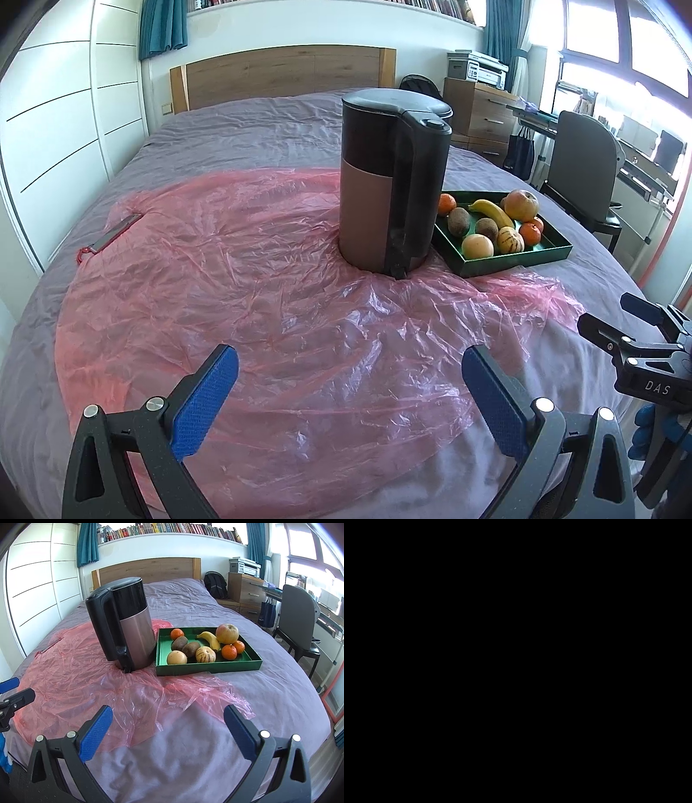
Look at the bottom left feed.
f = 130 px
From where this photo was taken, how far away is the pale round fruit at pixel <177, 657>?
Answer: About 12.8 inches.
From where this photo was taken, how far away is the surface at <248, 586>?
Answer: About 49.5 inches.
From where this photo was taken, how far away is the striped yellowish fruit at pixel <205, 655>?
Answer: About 12.7 inches.
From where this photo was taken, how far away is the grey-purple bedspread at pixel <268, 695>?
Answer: About 9.2 inches.
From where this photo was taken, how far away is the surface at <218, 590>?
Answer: About 57.5 inches.
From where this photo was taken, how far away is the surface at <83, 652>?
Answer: About 16.8 inches.
